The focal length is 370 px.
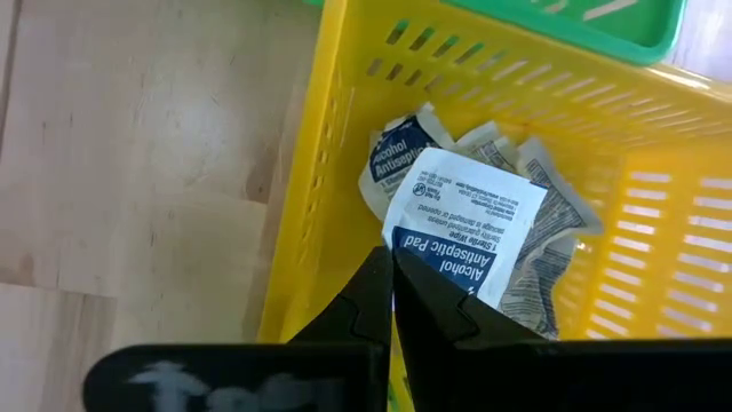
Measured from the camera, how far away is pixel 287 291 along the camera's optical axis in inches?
3.39

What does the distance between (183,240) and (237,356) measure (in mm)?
114

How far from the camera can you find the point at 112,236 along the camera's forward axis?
0.131 meters

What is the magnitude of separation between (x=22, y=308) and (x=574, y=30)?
190mm

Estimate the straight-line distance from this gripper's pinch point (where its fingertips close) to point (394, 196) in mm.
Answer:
27

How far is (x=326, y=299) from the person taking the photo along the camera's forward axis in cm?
14.5

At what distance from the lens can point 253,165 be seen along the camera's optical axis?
13.6 cm

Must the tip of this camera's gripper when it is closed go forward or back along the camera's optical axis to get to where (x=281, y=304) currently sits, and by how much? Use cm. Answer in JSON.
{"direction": "back", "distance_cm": 2.3}

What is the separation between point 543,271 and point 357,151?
0.294 ft

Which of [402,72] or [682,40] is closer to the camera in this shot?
[402,72]

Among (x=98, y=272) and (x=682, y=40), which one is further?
(x=682, y=40)

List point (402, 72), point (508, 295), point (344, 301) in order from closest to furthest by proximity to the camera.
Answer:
point (344, 301) → point (402, 72) → point (508, 295)

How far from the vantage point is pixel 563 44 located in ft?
0.297

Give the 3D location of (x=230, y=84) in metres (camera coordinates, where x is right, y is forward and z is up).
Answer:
(-0.046, 0.131, 0.043)

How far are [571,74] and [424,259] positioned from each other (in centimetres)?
7.0

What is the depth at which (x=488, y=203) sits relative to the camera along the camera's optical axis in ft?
0.419

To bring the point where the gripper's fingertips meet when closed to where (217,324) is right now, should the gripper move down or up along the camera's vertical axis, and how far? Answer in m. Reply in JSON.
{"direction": "down", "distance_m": 0.027}

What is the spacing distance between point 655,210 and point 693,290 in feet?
0.105

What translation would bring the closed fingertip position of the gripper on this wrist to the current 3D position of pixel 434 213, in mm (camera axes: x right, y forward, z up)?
(13, 17, 16)

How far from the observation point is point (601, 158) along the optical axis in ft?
0.519

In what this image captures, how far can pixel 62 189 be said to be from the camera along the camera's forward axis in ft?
0.412

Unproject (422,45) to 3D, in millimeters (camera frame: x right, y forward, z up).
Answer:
(16, 103, 44)

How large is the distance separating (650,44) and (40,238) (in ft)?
0.633

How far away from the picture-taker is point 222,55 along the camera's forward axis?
129mm

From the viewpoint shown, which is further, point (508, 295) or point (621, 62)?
point (508, 295)

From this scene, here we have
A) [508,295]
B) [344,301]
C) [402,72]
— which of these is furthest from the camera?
[508,295]

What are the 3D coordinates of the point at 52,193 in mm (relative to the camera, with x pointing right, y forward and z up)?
(-105, 125, 4)
